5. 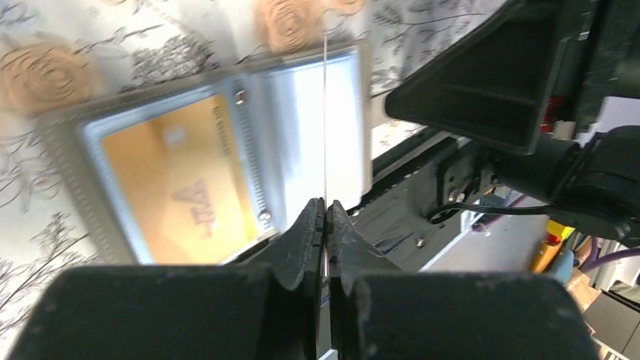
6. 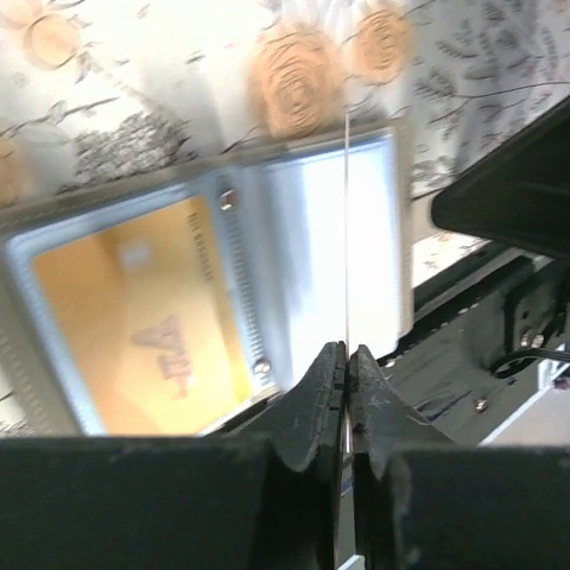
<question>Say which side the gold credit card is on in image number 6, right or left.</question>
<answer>Left.</answer>
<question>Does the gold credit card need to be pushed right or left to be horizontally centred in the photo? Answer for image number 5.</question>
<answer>Right.</answer>
